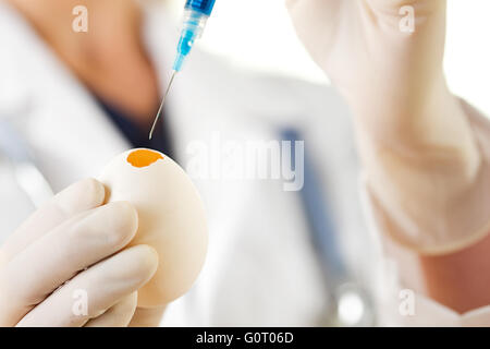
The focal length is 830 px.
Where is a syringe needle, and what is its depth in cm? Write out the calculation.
Location: (161, 105)
Edges: (149, 137), (174, 70)
Apparent size = sqrt((174 - 149)**2 + (137 - 70)**2) = 72 px
Real size ~ 2.9 cm
Distance = focal length * real size / apparent size = 830 * 2.9 / 72 = 33.4 cm
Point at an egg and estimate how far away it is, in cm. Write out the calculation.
Location: (161, 219)
Edges: (138, 149), (184, 292)
Apparent size = sqrt((184 - 138)**2 + (292 - 149)**2) = 150 px
Real size ~ 4.9 cm
Distance = focal length * real size / apparent size = 830 * 4.9 / 150 = 27.1 cm
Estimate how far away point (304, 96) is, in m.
0.345
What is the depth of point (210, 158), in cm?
32.4
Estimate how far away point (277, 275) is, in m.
0.345
